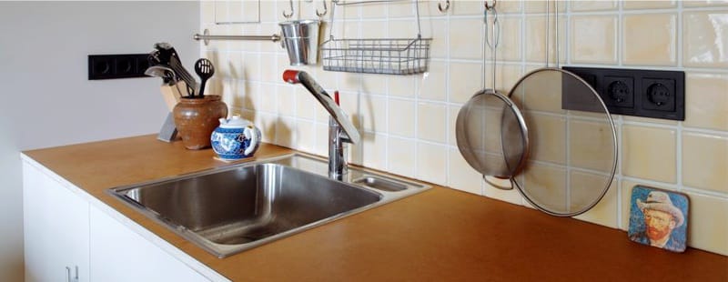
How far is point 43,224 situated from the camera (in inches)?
63.1

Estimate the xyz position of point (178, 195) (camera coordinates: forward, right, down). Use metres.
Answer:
(1.47, -0.47, 0.14)

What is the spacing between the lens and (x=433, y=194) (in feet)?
4.36

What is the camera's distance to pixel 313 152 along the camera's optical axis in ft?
5.70

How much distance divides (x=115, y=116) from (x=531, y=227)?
4.79 ft

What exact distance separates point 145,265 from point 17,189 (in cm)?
90

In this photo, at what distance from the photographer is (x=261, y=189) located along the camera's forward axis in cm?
164

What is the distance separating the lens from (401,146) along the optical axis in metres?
1.47

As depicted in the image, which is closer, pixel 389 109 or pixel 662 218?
pixel 662 218

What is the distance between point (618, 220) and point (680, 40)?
13.4 inches

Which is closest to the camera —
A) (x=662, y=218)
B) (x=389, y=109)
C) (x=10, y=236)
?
(x=662, y=218)

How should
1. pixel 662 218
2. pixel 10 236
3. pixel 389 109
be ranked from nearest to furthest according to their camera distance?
pixel 662 218
pixel 389 109
pixel 10 236

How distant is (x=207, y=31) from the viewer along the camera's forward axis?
82.5 inches

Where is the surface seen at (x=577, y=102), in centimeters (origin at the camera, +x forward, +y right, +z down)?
(108, 40, -7)

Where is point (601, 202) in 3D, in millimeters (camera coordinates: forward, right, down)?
(1096, 448, 116)

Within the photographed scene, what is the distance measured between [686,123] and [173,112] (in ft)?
4.65

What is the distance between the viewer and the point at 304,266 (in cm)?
93

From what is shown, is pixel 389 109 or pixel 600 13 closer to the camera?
pixel 600 13

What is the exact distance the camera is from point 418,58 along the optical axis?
1.37m

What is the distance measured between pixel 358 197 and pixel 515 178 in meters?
0.38

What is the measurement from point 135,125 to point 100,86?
0.59 ft

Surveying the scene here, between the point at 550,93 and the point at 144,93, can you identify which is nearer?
the point at 550,93

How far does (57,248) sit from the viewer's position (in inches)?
59.4
